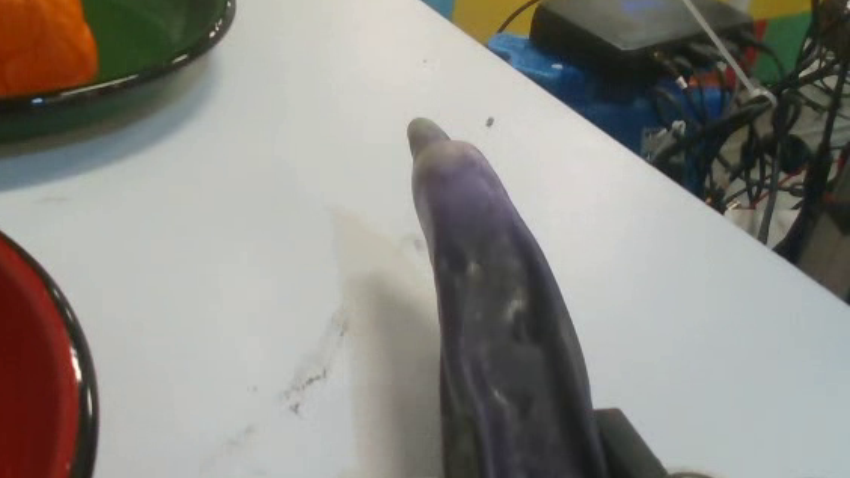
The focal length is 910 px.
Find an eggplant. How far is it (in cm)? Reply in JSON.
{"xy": [511, 388], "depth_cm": 17.9}
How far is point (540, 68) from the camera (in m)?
0.97
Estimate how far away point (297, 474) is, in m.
0.24
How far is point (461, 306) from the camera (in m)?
0.20
